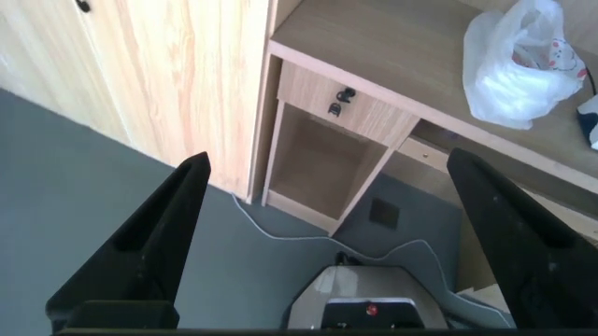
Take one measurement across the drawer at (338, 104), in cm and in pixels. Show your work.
Physical span: about 25.4 cm
Opposite edges: (280, 79), (400, 131)
Apparent span = sqrt((400 - 280)^2 + (131 - 79)^2) = 131 px
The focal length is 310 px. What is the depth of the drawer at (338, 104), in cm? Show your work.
Depth = focal length * physical span / apparent span = 310 * 25.4 / 131 = 60.1 cm
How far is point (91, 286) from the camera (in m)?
0.07
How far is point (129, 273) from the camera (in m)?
0.07
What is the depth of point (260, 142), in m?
0.77
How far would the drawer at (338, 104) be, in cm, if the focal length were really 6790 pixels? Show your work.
Depth = focal length * physical span / apparent span = 6790 * 25.4 / 131 = 1316.5 cm
